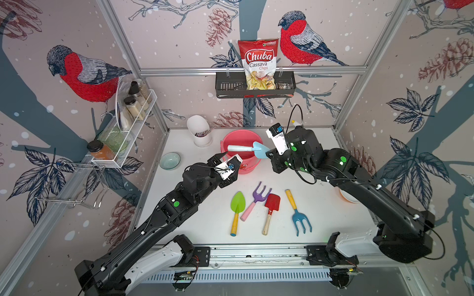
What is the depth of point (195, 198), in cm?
49.9
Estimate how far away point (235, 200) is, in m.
0.916
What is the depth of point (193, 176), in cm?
47.1
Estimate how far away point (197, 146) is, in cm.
112.4
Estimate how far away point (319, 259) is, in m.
0.740
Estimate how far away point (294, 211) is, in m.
0.862
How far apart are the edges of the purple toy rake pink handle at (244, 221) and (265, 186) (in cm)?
20.5
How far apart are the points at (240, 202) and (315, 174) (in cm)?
53.9
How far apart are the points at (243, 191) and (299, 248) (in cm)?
35.1
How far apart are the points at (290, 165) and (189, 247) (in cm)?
47.7
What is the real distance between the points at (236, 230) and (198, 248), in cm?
17.6
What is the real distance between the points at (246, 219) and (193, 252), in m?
0.268
